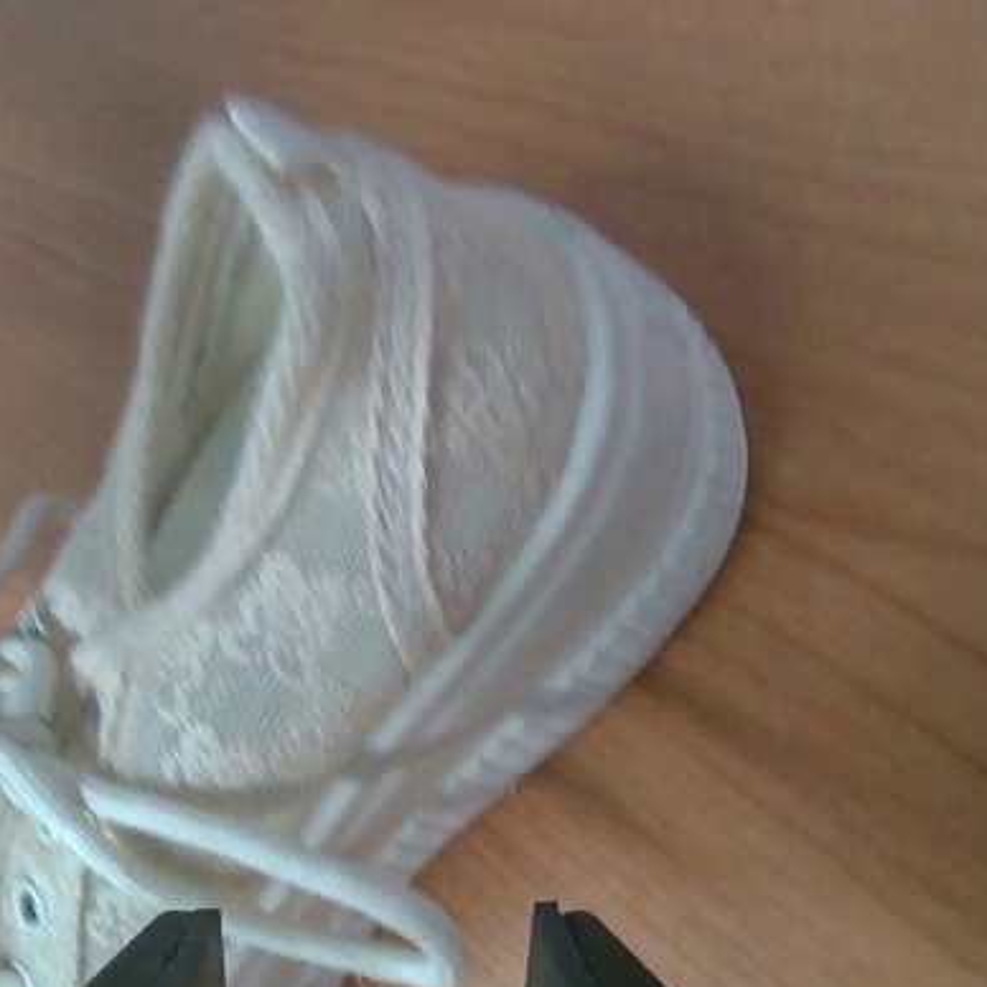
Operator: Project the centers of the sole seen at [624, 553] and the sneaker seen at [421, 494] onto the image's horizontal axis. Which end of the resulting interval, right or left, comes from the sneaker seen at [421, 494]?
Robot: Left
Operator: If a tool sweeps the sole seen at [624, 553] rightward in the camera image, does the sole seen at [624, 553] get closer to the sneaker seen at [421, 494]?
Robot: No
